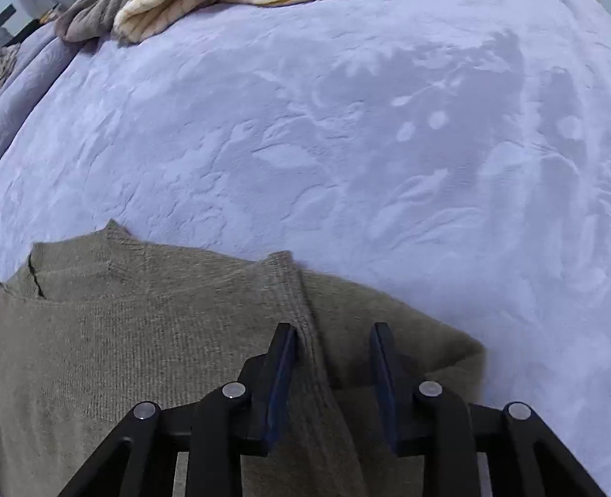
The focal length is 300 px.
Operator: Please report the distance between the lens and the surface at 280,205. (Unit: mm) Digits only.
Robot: 147
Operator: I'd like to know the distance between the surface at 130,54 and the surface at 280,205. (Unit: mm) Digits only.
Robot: 276
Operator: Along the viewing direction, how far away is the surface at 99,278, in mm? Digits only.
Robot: 154
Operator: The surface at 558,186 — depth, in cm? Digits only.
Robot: 11.8
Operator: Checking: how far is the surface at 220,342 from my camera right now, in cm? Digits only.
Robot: 12.4
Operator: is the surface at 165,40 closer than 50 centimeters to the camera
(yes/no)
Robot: Yes.
